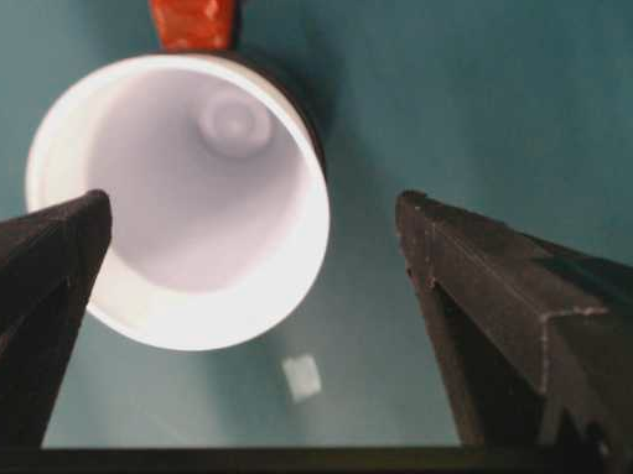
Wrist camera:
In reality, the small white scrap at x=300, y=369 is 1.3 cm wide.
